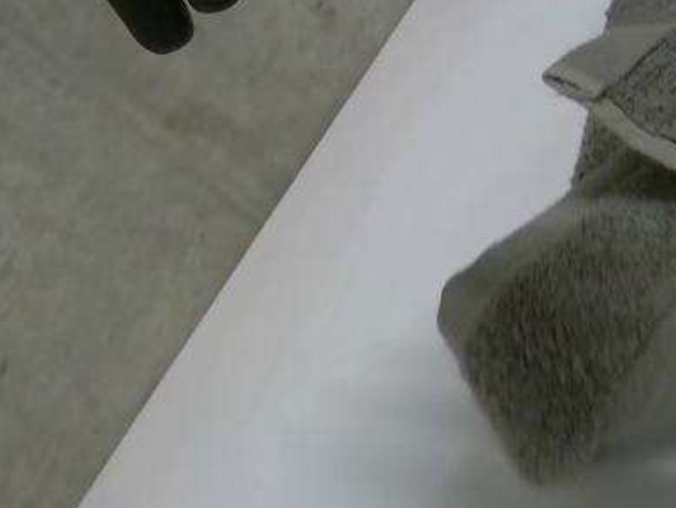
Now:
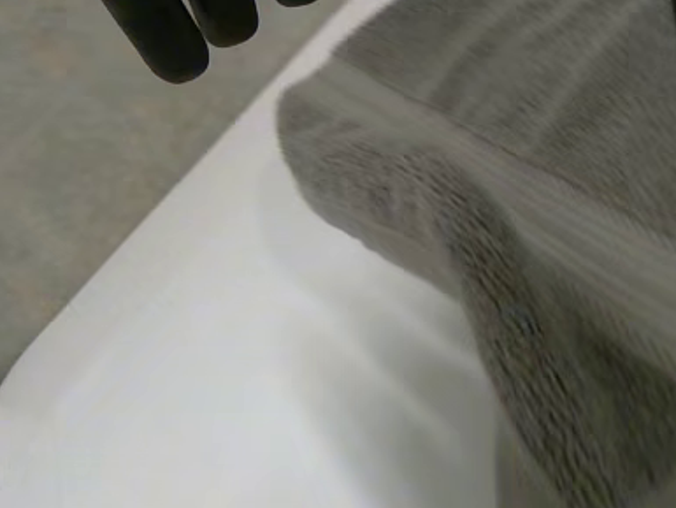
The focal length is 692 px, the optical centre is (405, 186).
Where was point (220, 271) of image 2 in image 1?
out of view
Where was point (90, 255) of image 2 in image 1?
out of view
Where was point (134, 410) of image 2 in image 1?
out of view
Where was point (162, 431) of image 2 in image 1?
out of view
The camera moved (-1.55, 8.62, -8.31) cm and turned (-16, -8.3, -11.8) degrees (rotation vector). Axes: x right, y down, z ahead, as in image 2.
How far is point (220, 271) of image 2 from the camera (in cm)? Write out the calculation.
In image 1: out of view, so can't triangulate
Depth by eye ≈ 42.7 cm
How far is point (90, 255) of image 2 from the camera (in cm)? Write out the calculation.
In image 1: out of view, so can't triangulate
Depth by eye ≈ 61.8 cm
